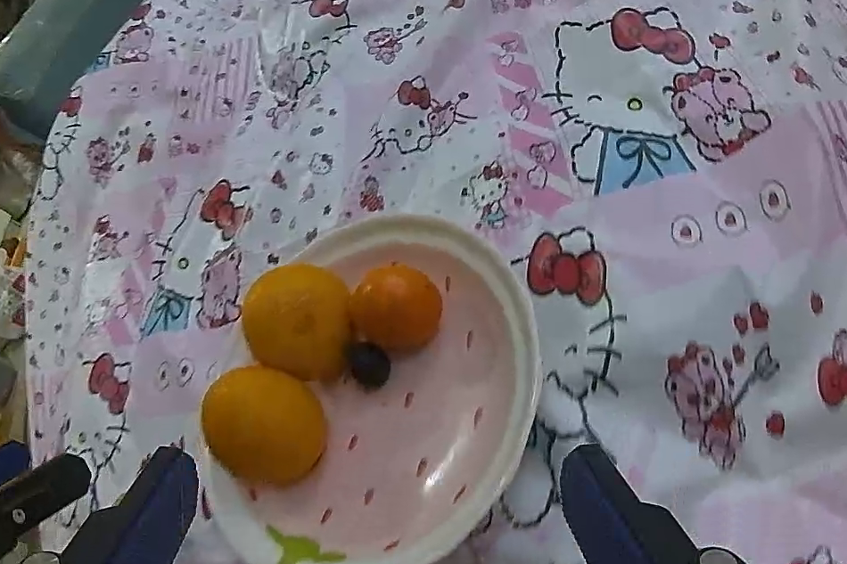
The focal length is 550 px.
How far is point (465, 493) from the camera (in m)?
0.219
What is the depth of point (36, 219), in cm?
48.5
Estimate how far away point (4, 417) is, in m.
1.282
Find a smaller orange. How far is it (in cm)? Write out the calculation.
Position in the image: (398, 307)
Edge pixels: (358, 285), (437, 329)
Size in pixels = √((437 - 358)² + (329 - 285)²) = 90 px
Actual size ≈ 4.5 cm
Depth = focal length · actual size / size in pixels = 550 · 4.5 / 90 = 27.5 cm
